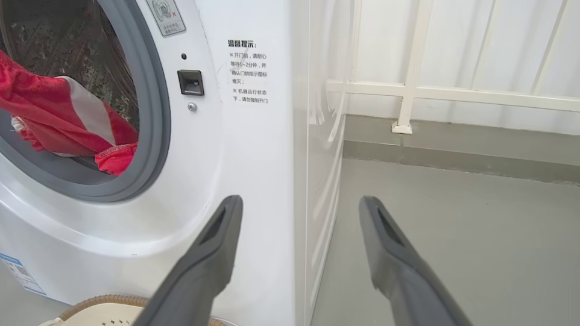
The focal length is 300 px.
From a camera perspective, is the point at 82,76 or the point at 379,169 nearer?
the point at 82,76

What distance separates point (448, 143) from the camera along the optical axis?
41.82 inches

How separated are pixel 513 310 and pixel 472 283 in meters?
0.085

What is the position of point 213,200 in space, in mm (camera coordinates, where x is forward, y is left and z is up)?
(307, 81, -39)

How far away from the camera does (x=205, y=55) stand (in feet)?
0.825

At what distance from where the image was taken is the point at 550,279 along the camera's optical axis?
62.0 centimetres

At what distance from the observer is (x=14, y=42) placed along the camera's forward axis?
44.6cm

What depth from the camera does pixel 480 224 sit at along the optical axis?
78.8 cm

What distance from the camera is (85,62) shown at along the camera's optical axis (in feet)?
2.104

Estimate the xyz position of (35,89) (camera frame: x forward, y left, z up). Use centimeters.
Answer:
(31.3, 27.2, 7.9)

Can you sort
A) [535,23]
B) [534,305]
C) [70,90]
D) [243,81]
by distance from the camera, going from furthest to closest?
1. [535,23]
2. [534,305]
3. [70,90]
4. [243,81]

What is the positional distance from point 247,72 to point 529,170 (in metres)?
1.098

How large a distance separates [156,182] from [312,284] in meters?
0.286

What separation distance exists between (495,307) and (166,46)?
72.0 cm

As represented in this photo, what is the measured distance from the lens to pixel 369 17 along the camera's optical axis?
110.3cm

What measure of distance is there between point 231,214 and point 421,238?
758mm

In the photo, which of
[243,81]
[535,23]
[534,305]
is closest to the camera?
[243,81]

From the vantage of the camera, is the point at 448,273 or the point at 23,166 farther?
the point at 448,273

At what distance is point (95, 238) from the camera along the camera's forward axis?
42.8 cm

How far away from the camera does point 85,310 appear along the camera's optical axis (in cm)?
43.2

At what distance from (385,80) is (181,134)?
1.041 metres

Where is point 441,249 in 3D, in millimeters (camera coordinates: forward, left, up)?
(708, -367, -212)

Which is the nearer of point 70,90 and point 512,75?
point 70,90
